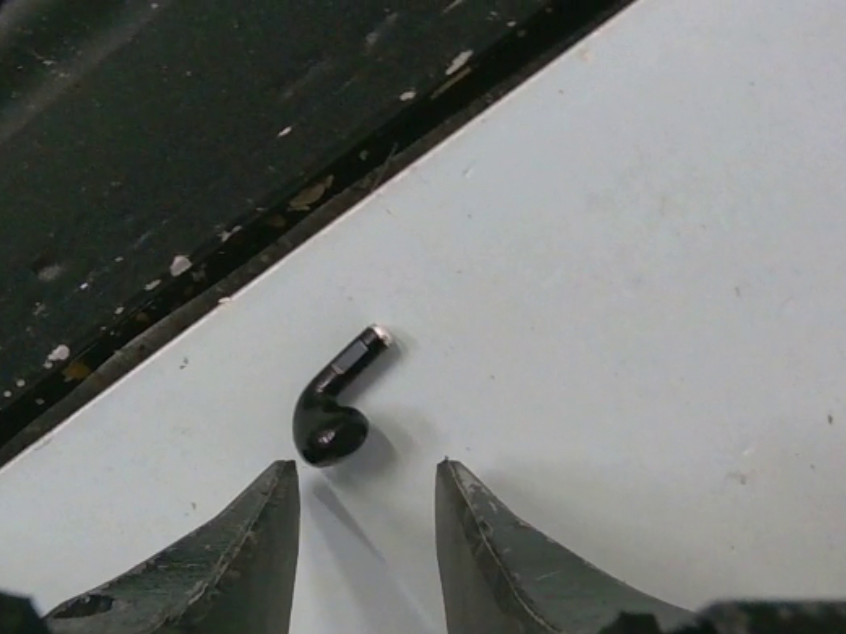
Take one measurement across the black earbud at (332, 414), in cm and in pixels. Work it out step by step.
Real size ≈ 2.6 cm
Endpoints: (319, 465), (353, 341)
Size in pixels = √((353 - 319)² + (465 - 341)²) = 129 px
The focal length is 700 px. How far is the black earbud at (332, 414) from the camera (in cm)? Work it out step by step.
Depth = focal length × real size / size in pixels = 700 × 2.6 / 129 = 14.1 cm
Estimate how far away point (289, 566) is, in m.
0.137
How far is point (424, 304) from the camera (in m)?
0.147
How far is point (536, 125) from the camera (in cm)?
13.6
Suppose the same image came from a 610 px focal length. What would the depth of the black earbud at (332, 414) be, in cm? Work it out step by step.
Depth = focal length × real size / size in pixels = 610 × 2.6 / 129 = 12.3 cm
